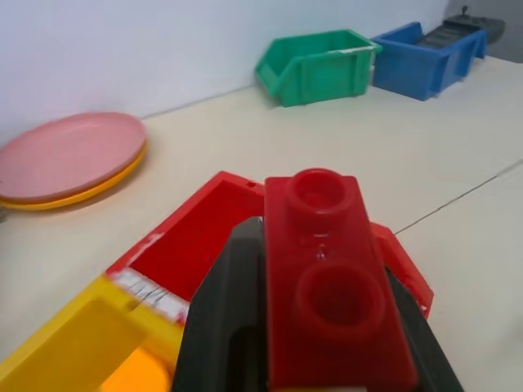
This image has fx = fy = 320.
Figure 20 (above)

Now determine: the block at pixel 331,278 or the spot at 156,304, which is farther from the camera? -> the spot at 156,304
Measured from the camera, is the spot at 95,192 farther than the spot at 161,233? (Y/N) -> Y
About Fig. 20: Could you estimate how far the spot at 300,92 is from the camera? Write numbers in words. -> fifty-six centimetres
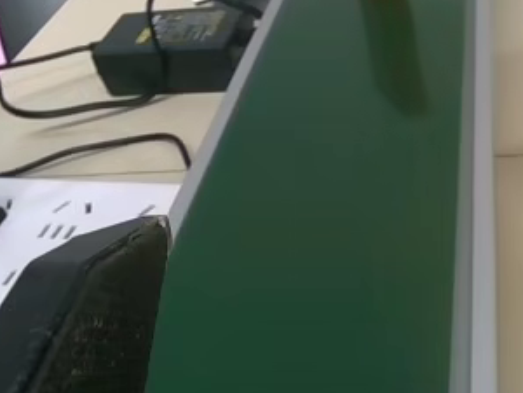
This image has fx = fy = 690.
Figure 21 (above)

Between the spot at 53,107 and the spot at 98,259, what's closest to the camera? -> the spot at 98,259
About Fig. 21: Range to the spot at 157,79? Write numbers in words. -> forty-three centimetres
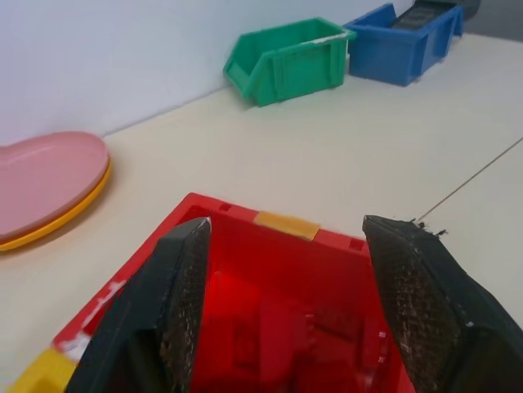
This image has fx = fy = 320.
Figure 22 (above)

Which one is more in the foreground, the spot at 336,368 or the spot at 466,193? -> the spot at 336,368
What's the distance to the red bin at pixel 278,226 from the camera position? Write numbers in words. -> twenty-one centimetres
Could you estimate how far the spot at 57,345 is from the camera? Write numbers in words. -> seventeen centimetres
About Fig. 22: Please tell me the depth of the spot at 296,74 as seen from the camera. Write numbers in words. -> fifty-two centimetres
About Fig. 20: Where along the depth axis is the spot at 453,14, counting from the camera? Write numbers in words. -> seventy-nine centimetres
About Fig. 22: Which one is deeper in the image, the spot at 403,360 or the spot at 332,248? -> the spot at 332,248
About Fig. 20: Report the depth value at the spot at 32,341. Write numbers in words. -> eighteen centimetres
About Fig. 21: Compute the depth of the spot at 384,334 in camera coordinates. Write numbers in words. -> sixteen centimetres
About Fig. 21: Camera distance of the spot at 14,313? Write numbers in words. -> seven centimetres
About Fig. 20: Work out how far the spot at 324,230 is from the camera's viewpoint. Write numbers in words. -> seven centimetres
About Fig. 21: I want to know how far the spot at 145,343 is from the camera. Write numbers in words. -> nine centimetres
